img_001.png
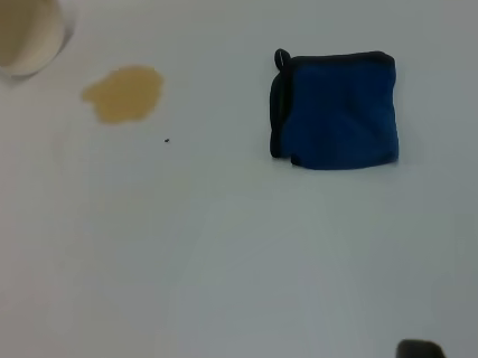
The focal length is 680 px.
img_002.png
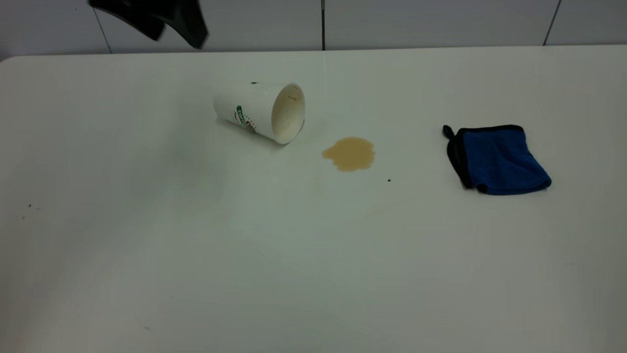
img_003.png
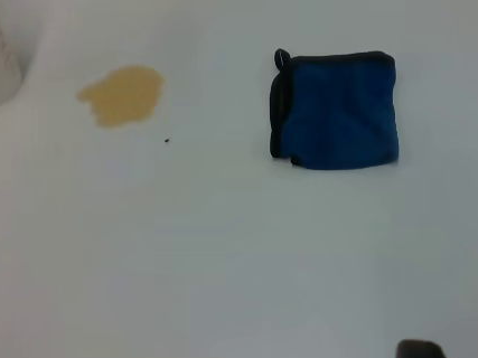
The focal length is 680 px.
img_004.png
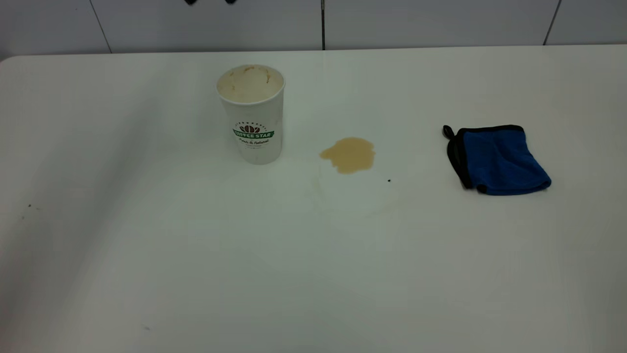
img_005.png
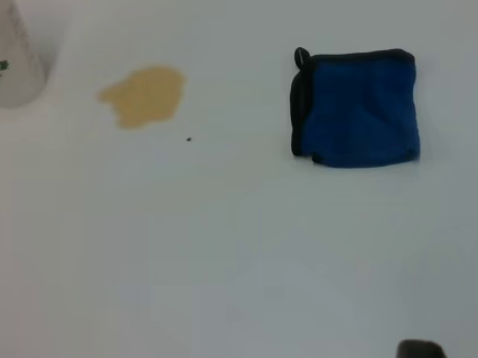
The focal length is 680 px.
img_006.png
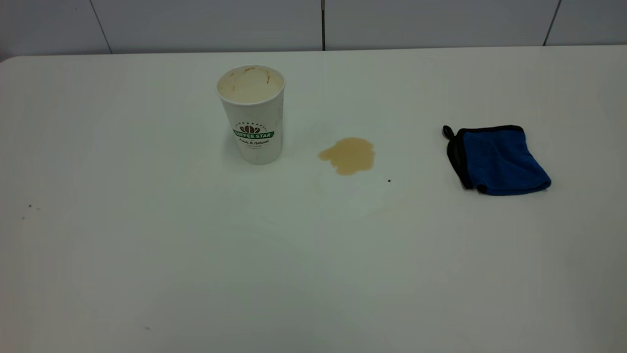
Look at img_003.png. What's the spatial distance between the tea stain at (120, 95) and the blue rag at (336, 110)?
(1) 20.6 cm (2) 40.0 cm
(1) 20.6 cm
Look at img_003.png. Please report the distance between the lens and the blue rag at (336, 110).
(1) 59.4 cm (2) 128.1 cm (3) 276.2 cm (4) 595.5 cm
(1) 59.4 cm
